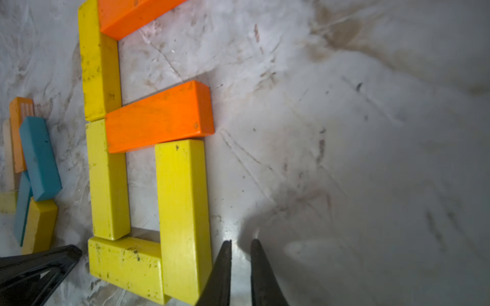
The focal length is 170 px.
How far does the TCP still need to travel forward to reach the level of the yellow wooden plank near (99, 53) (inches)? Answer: 3.4 in
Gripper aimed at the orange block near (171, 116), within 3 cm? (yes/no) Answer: No
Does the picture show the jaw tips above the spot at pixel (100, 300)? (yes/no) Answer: Yes
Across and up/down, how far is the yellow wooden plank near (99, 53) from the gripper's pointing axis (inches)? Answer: Left 4.4 in; up 3.6 in
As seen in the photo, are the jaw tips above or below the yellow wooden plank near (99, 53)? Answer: Below
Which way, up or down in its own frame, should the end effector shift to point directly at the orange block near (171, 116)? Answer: Up
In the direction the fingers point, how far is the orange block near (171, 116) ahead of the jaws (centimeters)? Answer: 3.7 cm
